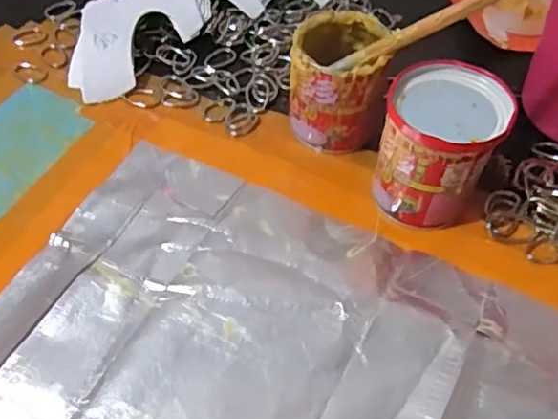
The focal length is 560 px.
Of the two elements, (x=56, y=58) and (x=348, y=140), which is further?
(x=56, y=58)

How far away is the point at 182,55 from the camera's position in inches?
18.05

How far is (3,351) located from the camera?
11.74 inches

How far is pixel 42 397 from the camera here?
0.933ft

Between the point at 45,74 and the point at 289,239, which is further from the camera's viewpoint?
the point at 45,74

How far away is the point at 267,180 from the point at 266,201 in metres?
0.019

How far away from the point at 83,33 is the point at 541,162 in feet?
1.128

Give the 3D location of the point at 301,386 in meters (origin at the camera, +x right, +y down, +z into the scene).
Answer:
(0.012, 0.097, 0.298)

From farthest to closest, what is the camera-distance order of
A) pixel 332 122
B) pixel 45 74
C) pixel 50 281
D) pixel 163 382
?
1. pixel 45 74
2. pixel 332 122
3. pixel 50 281
4. pixel 163 382

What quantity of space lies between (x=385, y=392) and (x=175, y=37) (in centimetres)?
32.4

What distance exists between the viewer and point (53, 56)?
1.525 ft

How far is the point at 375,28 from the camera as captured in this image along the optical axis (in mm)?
393

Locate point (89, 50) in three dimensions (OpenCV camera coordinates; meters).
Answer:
(-0.143, -0.118, 0.436)

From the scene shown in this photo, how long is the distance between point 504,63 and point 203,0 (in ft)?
0.811

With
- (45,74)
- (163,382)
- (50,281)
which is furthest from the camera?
(45,74)

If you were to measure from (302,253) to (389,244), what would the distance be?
0.184ft

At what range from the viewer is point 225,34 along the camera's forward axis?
47.8 centimetres

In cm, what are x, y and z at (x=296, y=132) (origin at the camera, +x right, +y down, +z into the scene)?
(1.2, -5.4, 41.4)

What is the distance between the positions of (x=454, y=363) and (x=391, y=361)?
0.035 meters

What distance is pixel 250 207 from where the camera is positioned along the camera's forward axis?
37.3cm

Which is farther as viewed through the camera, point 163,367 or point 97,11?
point 97,11

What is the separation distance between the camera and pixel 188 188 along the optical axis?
14.97 inches

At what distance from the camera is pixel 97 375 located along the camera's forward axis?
296 mm
